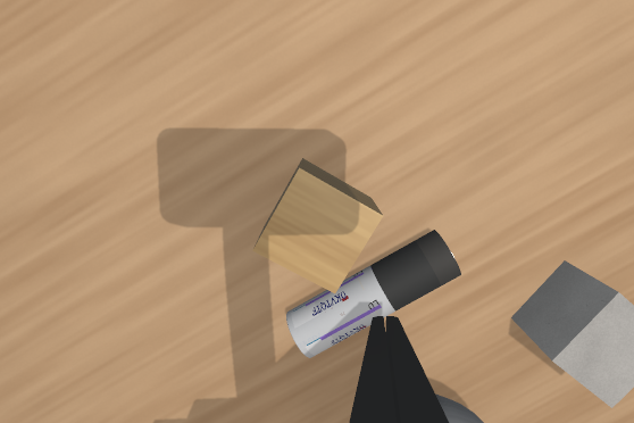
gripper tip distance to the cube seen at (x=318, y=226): 4.0 centimetres
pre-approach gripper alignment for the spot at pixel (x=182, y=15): 7.3 centimetres left / 9.2 centimetres up
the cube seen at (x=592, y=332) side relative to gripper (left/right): Right
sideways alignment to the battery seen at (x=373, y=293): 0.3 centimetres left
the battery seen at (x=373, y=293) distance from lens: 16.3 centimetres
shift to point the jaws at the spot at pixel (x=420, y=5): 1.5 centimetres right / 9.5 centimetres up
